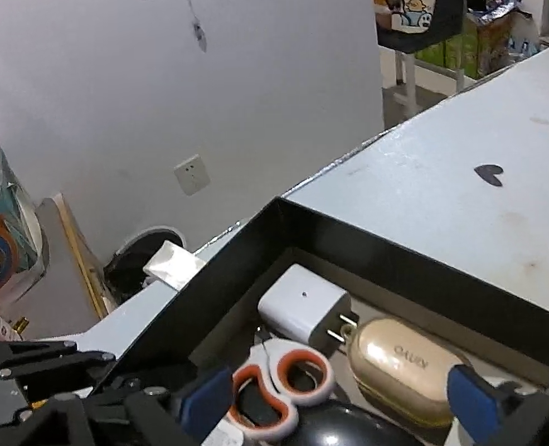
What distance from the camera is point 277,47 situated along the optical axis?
1.089 m

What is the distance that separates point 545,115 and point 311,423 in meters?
0.398

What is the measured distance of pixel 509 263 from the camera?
258mm

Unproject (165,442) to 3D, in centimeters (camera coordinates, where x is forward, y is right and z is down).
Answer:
(6.7, -2.2, 3.9)

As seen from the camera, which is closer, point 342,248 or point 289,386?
point 289,386

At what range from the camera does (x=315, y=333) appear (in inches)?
9.10

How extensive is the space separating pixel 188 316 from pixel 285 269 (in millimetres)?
78

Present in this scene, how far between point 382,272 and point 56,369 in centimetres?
18.8

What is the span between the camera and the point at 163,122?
40.60 inches

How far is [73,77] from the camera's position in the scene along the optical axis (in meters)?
0.840

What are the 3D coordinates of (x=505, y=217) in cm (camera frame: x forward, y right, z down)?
(28.8, 17.8, -0.8)

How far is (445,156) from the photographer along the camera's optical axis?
13.86 inches

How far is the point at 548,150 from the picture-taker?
331 mm

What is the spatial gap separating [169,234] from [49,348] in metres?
0.921

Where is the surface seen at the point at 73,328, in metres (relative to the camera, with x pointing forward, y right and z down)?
(0.604, -0.332, 0.159)

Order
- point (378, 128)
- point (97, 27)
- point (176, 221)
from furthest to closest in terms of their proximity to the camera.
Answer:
point (378, 128) → point (176, 221) → point (97, 27)

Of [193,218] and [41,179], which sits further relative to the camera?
[193,218]

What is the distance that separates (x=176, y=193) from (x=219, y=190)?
13.5cm

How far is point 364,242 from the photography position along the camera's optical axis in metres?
0.223

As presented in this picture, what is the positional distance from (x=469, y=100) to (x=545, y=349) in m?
0.327

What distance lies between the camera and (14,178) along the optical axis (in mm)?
802

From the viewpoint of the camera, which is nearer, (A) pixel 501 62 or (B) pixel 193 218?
(B) pixel 193 218

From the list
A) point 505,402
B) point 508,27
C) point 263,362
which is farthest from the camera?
point 508,27
